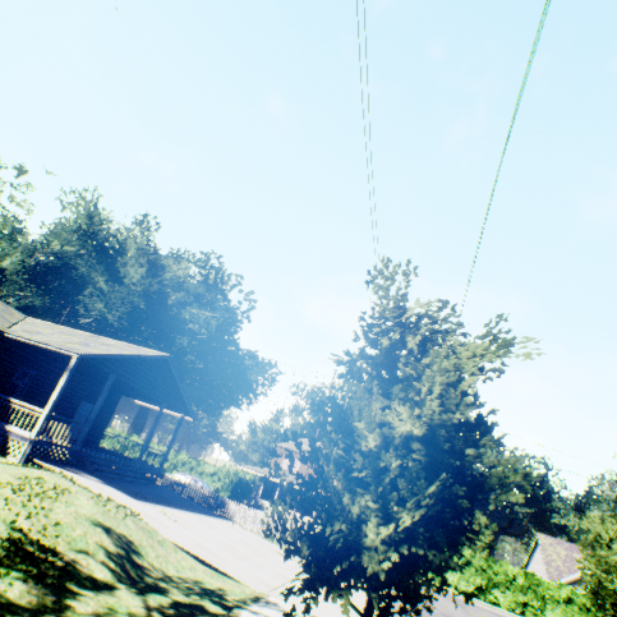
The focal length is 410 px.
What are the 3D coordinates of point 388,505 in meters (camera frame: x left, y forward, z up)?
(-0.99, 5.04, -2.45)

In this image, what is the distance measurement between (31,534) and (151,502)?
9962mm

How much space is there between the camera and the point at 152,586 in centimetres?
865

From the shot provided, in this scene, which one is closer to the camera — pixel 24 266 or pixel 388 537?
pixel 388 537

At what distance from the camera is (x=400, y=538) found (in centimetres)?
487

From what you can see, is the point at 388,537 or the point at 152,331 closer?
the point at 388,537

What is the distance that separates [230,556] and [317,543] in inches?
424

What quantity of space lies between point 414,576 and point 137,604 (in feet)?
19.1

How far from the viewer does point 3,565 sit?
6.49 m

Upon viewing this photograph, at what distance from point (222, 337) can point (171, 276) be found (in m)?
14.1

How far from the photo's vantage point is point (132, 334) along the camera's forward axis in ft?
215

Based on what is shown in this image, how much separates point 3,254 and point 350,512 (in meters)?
83.1

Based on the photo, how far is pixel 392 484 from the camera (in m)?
5.44

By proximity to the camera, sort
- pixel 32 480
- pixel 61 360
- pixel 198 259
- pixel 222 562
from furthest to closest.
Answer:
pixel 198 259
pixel 61 360
pixel 222 562
pixel 32 480

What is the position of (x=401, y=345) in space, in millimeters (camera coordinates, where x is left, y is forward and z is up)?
(-1468, 6615, -611)

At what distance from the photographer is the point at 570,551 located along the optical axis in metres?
45.3

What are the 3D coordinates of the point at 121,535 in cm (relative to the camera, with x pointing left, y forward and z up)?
(477, 989, -583)

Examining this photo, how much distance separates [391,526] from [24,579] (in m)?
6.14

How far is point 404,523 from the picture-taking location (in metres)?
4.43

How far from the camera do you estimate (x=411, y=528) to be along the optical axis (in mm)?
4886

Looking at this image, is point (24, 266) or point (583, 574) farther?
point (24, 266)

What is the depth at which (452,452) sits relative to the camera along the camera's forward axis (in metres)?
5.37

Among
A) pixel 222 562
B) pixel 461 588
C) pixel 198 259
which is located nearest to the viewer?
pixel 222 562
